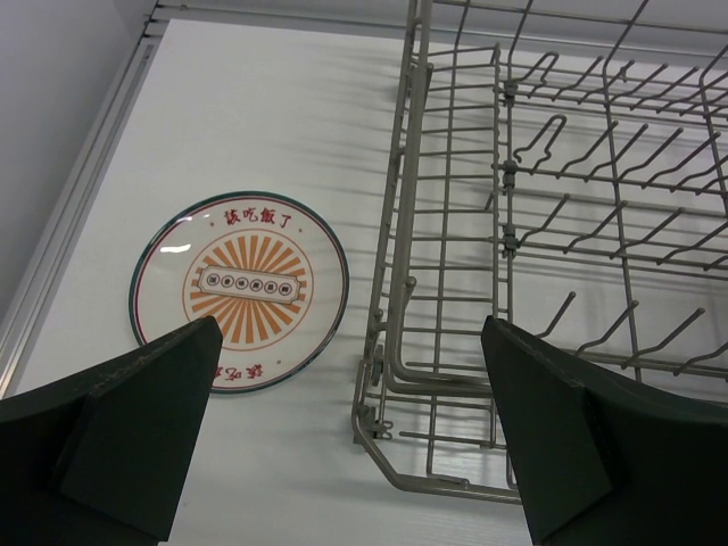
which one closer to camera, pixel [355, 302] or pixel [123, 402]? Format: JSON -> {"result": "pixel [123, 402]"}
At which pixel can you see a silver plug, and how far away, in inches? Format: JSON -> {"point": null, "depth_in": null}
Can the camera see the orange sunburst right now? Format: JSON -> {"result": true}
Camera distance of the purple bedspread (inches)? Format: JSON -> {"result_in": null}
